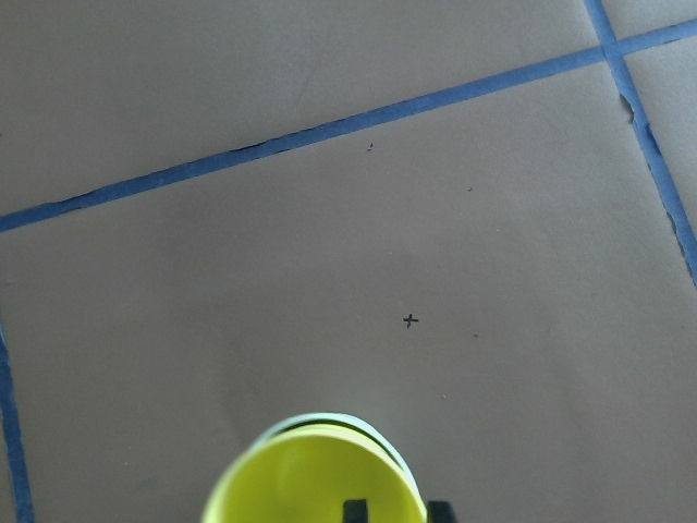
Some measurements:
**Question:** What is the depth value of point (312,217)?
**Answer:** about 297 mm

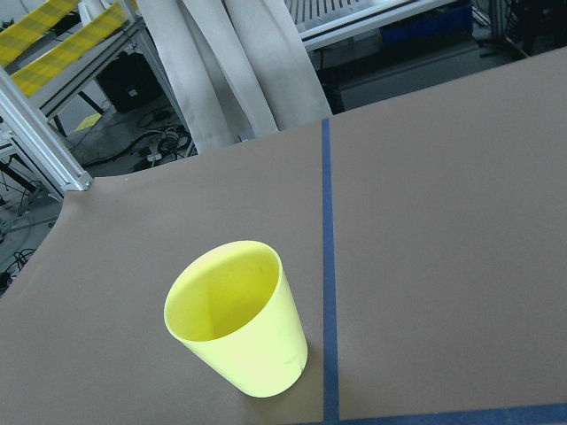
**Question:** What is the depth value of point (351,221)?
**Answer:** about 385 mm

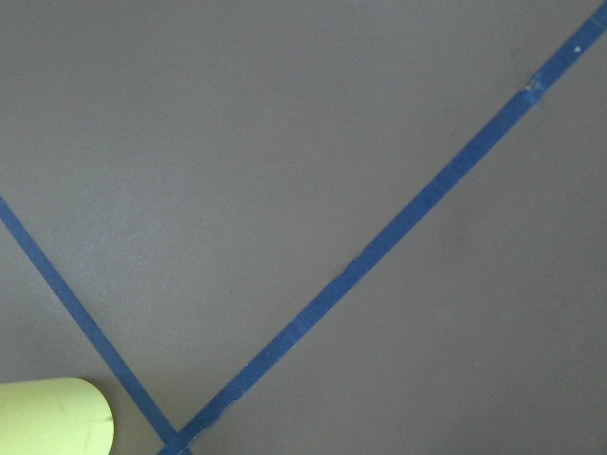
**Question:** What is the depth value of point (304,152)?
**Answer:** about 245 mm

